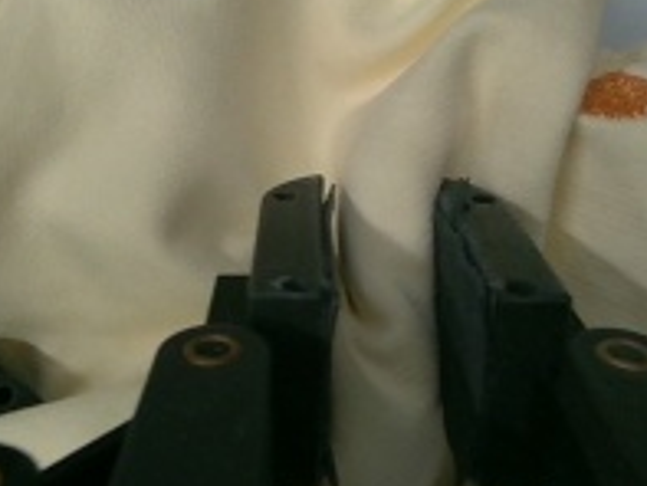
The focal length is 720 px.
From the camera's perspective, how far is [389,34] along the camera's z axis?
0.111 m

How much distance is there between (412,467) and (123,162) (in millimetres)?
58

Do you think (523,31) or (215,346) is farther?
(523,31)

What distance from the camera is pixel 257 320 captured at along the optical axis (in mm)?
74

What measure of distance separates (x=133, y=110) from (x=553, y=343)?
66mm

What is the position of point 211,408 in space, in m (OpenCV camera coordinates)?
(-0.009, 0.013, 0.059)

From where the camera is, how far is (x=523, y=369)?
2.84 inches

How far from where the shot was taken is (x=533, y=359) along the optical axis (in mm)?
72

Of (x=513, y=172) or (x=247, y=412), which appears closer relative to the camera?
(x=247, y=412)

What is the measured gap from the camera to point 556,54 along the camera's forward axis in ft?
0.320

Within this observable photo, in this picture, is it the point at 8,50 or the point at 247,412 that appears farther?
the point at 8,50

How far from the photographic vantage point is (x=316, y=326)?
75 mm

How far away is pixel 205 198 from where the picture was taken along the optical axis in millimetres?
112

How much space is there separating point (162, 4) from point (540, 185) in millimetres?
59

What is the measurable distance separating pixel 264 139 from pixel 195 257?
2.2 centimetres

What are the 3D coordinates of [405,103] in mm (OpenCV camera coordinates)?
(11, -19, 97)

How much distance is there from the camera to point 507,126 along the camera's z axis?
0.098 meters

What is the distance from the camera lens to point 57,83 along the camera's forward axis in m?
0.100

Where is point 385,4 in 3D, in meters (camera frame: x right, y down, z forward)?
(0.010, -0.039, 0.114)

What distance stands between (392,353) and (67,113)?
0.057m
